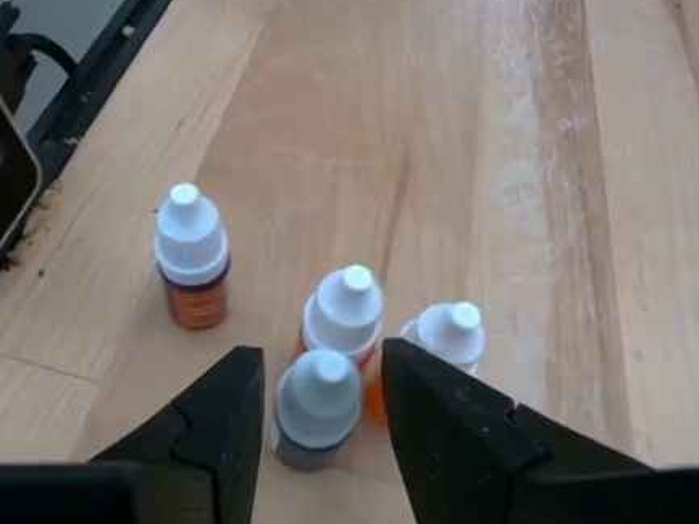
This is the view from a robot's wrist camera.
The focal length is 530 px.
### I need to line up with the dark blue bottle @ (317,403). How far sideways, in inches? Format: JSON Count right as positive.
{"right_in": -0.1}

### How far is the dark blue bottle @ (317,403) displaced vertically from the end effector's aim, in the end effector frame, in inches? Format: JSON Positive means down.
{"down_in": 0.1}

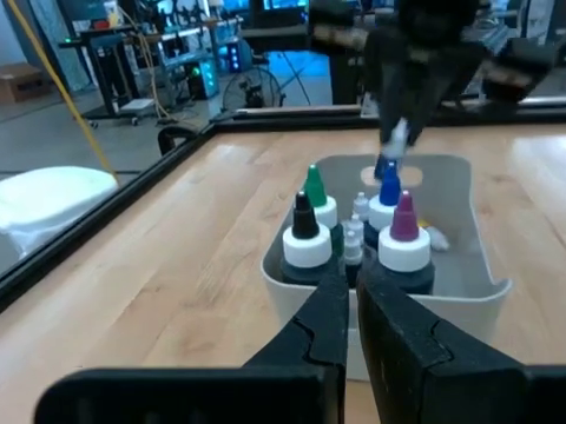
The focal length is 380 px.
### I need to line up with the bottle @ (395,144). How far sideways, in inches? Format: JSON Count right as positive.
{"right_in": 1.9}

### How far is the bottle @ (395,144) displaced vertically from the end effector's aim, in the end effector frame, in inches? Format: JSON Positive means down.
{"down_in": -0.4}

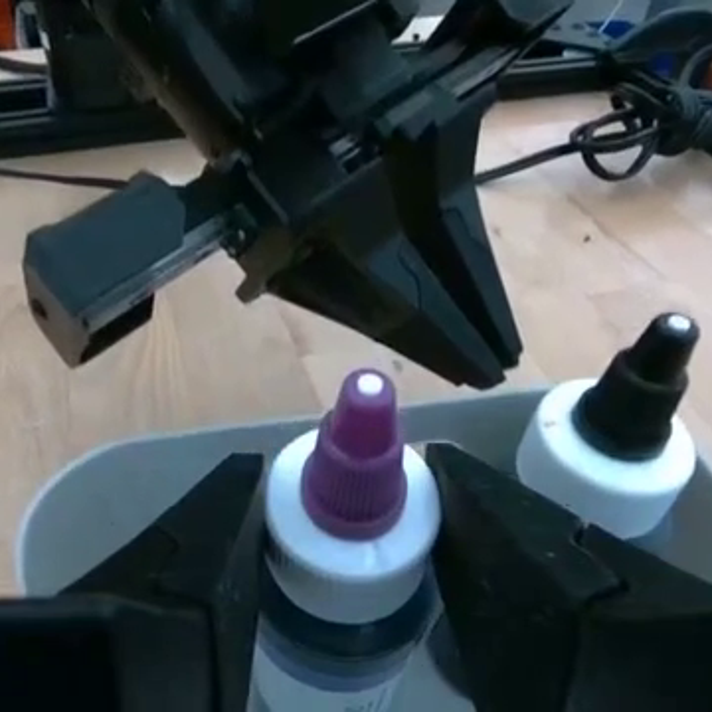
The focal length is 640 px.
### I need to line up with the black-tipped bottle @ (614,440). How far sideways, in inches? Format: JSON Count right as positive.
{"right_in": 1.8}

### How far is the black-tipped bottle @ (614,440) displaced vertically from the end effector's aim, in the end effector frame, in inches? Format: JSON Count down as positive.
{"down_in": -0.2}

